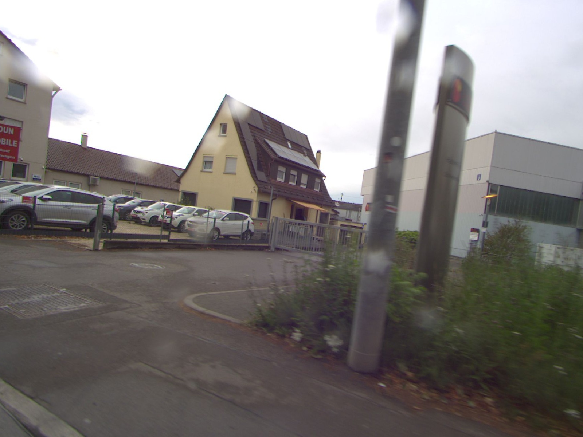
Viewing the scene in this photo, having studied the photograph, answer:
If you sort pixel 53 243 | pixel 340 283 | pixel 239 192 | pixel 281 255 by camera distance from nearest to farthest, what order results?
pixel 340 283 < pixel 53 243 < pixel 281 255 < pixel 239 192

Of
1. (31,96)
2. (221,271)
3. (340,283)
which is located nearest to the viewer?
(340,283)

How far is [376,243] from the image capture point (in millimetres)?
3459

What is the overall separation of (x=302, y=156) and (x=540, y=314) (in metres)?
31.9

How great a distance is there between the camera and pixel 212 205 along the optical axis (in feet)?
96.5

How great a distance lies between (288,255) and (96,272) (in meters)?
10.0

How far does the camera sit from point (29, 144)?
29.9 meters

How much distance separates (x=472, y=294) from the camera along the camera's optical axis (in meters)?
4.25

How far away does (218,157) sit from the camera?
29.4m

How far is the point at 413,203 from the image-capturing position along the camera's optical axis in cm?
4917

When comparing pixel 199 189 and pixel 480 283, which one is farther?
pixel 199 189

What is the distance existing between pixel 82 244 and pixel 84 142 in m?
32.3

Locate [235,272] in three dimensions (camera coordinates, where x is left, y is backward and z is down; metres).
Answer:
(1.47, -9.58, 1.38)

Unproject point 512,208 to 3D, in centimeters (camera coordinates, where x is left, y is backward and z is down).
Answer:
(-2200, -3480, -101)

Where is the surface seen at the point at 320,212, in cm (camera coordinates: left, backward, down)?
(-289, -3499, -51)

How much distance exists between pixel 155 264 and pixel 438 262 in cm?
700

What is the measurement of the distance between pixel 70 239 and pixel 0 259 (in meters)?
5.20

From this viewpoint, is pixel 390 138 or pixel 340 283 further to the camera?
pixel 340 283

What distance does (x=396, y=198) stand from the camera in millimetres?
3444

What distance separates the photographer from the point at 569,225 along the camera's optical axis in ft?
117

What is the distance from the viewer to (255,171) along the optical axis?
27.7 meters

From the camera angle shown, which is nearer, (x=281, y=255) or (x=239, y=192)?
(x=281, y=255)

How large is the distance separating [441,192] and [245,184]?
2350 cm
